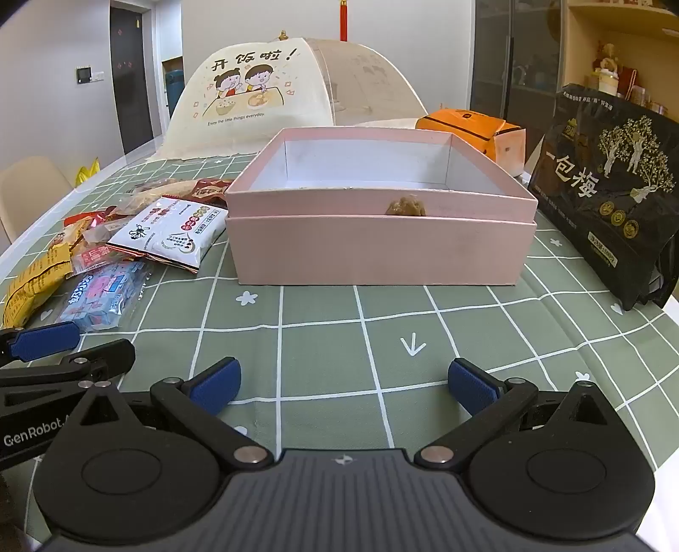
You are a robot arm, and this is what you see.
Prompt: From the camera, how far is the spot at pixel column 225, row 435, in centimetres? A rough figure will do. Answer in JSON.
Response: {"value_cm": 6}

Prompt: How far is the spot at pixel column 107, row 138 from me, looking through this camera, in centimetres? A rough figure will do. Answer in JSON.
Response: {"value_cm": 206}

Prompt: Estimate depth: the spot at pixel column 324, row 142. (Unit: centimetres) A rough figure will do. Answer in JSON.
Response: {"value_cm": 33}

